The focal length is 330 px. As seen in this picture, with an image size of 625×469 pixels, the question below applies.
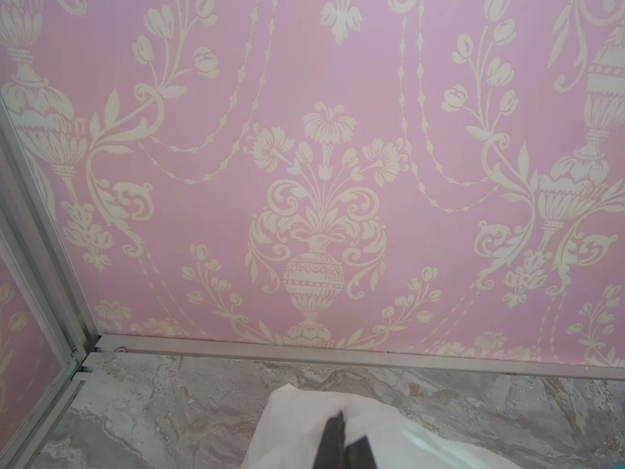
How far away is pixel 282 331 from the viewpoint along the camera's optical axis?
1.625 feet

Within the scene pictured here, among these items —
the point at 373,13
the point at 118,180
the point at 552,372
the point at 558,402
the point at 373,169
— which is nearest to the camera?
the point at 373,13

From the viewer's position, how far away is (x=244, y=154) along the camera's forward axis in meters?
0.358

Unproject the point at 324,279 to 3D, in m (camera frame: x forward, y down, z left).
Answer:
(0.438, 0.056, -0.019)

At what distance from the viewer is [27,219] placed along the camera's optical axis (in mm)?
388

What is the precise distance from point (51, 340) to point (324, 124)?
1.466 ft

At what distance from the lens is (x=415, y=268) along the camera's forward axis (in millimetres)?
418

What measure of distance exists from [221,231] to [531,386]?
1.574 ft

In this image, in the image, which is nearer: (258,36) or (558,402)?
(258,36)

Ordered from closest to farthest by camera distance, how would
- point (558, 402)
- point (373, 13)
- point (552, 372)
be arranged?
point (373, 13), point (558, 402), point (552, 372)

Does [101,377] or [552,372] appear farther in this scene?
[552,372]

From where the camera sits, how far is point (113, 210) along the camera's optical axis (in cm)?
40.6

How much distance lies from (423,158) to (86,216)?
0.390 metres

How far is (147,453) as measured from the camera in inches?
14.62

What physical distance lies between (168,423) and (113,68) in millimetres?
353

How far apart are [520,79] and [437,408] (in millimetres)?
376

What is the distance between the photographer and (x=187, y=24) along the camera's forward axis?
11.89 inches

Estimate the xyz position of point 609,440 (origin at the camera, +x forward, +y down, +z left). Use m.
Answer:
(0.387, 0.253, -0.389)

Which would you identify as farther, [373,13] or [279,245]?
[279,245]

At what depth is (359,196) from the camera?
372 millimetres

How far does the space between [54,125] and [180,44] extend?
0.157 metres

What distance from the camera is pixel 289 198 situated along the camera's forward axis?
38.0 cm

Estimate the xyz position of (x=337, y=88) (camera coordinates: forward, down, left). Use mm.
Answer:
(316, -129, -26)
